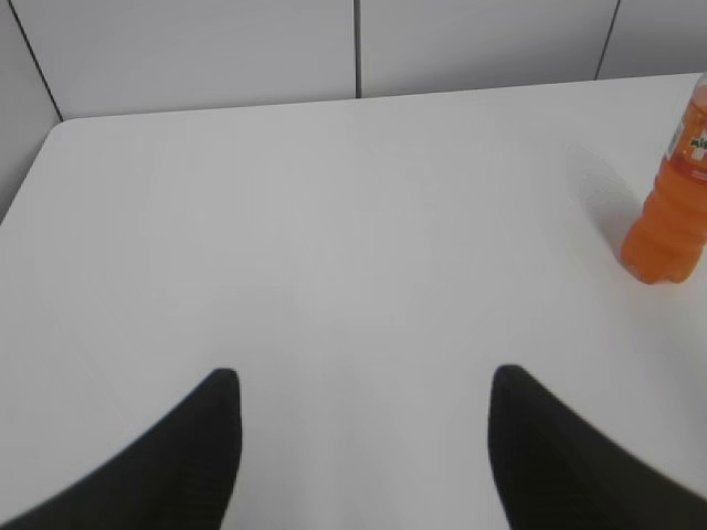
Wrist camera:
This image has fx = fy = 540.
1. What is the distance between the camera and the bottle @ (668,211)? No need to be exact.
43 centimeters
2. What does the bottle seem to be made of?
It seems to be made of plastic.
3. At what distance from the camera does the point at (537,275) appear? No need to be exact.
49 centimeters
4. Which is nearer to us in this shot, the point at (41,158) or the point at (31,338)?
The point at (31,338)
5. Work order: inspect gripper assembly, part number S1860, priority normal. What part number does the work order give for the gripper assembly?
The part number is S1860.
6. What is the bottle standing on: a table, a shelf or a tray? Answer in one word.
Table
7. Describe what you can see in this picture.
An orange bottle stands at the right side of a mostly empty white table, with pale grey panels behind it and two dark gripper fingers in the foreground.
